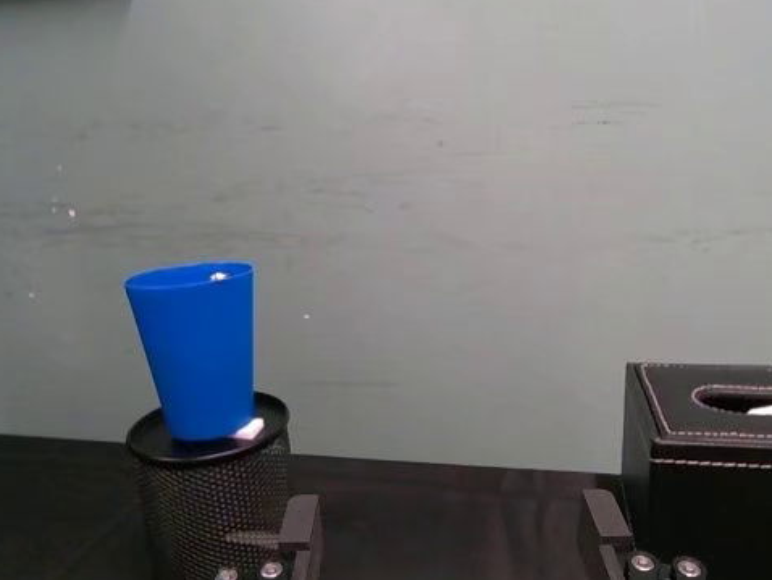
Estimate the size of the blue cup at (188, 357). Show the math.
Physical size ≈ 9.3 cm
Edge pixels: (188, 265), (188, 440)
Size in pixels = 440 - 265 = 175 px
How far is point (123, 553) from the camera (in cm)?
39.3
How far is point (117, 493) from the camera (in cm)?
47.0
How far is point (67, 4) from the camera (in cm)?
77.9
